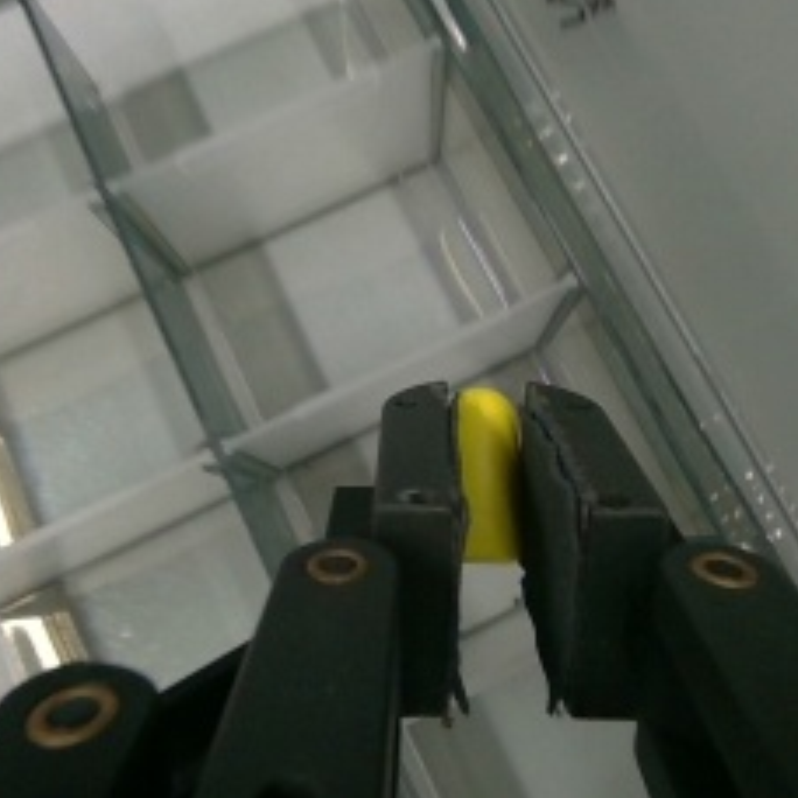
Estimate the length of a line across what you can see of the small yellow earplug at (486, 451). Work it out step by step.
Real size ≈ 2.0 cm
Edges: (486, 390), (486, 561)
Apparent size = 561 - 390 = 171 px
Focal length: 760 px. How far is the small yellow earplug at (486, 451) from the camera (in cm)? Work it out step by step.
Depth = focal length * real size / apparent size = 760 * 2.0 / 171 = 8.9 cm
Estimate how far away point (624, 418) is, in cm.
15.6
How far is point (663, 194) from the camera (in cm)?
16.5
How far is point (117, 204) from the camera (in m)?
0.127
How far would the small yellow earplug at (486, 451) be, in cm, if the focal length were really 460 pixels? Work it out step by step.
Depth = focal length * real size / apparent size = 460 * 2.0 / 171 = 5.4 cm
